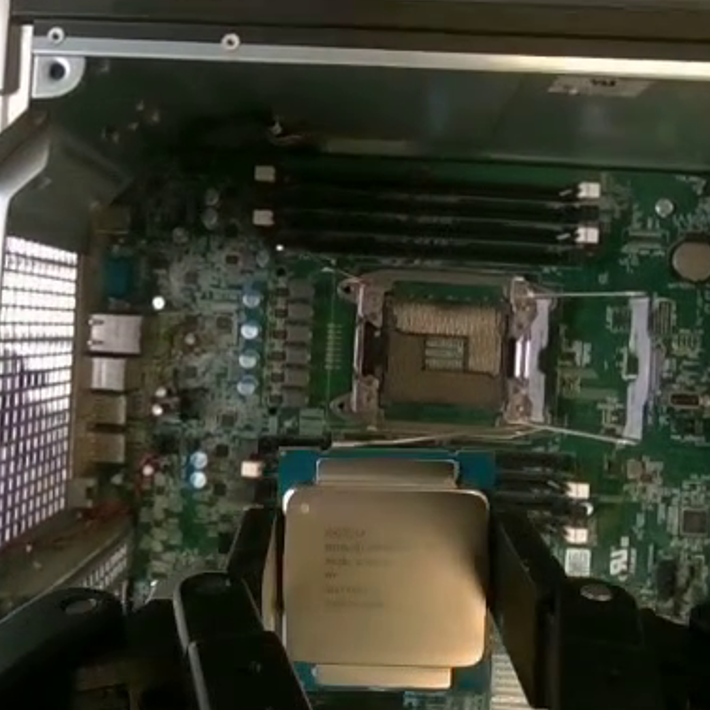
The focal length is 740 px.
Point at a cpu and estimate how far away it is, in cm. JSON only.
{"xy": [385, 586], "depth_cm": 13.6}
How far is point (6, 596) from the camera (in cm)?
24.7
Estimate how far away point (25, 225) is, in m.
0.250
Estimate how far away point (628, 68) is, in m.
0.204
